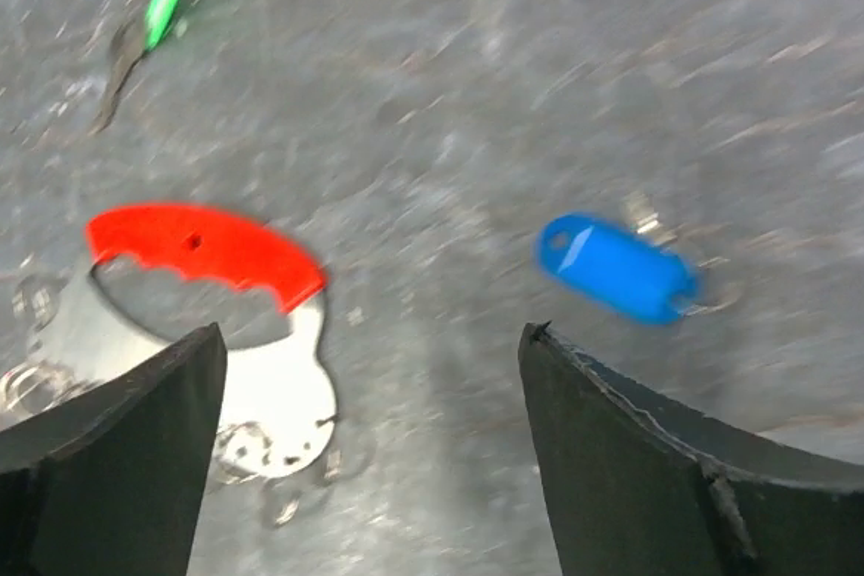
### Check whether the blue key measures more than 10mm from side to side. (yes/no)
Yes

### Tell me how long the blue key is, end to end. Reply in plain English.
In the real world, the longest dimension of the blue key is about 48mm.

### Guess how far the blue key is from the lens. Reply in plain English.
The camera is separated from the blue key by 190mm.

